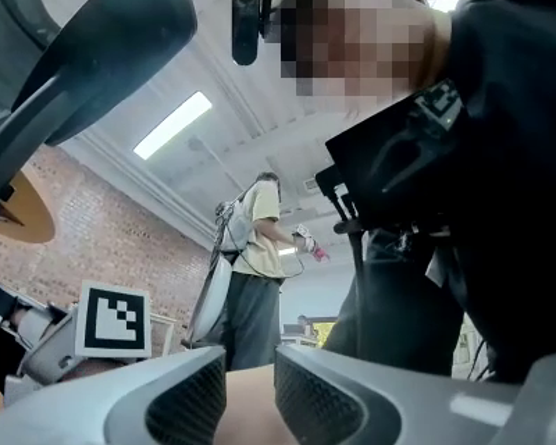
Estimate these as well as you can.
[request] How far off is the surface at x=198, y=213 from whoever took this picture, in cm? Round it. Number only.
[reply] 313
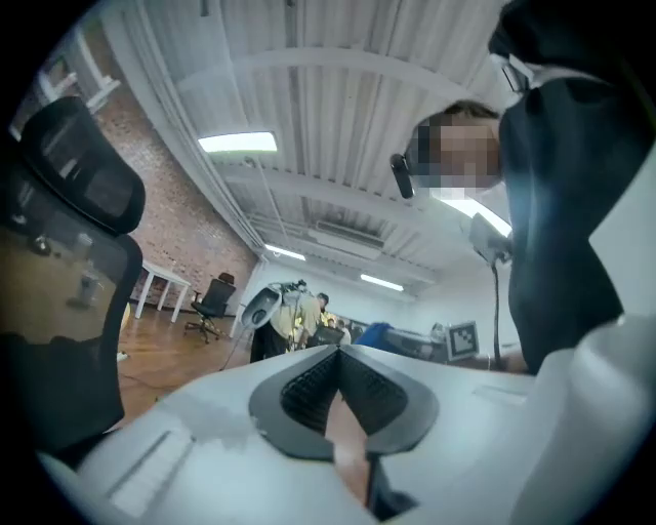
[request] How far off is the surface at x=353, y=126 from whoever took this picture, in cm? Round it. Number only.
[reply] 128
